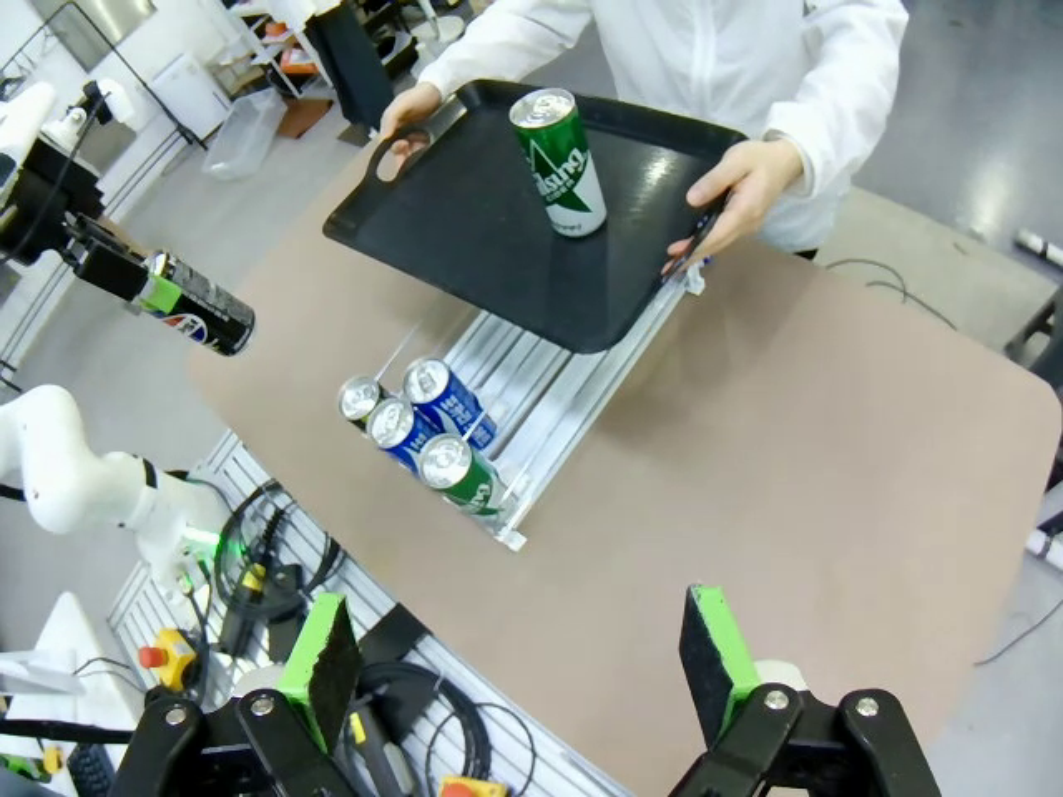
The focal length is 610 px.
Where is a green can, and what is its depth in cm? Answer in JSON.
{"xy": [452, 469], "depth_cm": 52.6}
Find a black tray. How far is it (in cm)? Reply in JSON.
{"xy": [459, 223], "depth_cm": 61.7}
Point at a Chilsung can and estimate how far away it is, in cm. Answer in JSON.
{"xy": [543, 117], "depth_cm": 44.7}
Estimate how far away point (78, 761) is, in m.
0.752
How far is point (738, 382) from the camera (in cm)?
63.1
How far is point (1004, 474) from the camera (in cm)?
49.2
